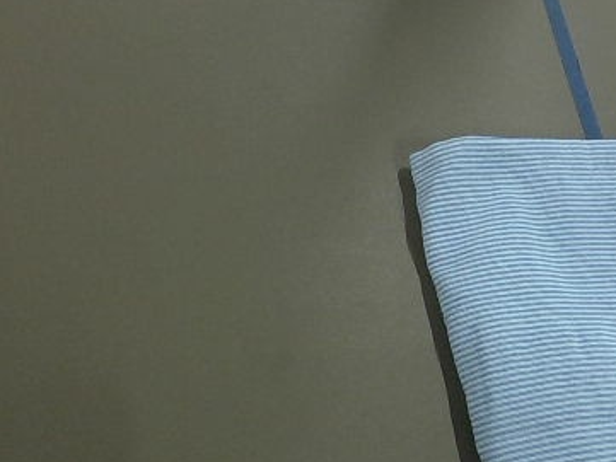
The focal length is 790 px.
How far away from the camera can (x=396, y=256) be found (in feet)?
1.092

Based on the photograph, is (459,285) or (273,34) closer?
(459,285)

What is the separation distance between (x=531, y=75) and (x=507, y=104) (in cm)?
2.5

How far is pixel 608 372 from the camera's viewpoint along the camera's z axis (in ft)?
1.044

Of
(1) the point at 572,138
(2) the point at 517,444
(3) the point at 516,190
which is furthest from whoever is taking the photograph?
(1) the point at 572,138

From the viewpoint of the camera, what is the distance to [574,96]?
0.396 meters

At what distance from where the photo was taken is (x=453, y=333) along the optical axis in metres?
0.316

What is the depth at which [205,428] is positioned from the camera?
0.924ft

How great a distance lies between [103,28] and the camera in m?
0.349

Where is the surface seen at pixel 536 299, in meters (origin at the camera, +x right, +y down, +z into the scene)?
(0.094, 0.028, 0.326)

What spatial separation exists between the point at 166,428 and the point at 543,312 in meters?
0.158

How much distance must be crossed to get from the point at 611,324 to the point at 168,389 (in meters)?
0.185

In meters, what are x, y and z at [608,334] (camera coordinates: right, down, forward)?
(0.125, 0.043, 0.328)

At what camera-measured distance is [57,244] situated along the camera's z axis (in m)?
0.300

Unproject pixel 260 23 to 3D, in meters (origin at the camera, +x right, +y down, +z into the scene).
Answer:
(-0.022, -0.096, 0.370)

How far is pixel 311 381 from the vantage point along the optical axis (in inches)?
11.77

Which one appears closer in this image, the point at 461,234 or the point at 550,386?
the point at 550,386

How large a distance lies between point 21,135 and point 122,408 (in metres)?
0.118

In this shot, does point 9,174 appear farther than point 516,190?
No

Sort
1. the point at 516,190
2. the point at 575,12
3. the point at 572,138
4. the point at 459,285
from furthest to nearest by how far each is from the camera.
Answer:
the point at 575,12
the point at 572,138
the point at 516,190
the point at 459,285

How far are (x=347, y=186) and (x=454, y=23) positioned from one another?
0.380 feet

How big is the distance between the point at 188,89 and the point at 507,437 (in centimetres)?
19.4

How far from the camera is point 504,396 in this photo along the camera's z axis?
304mm
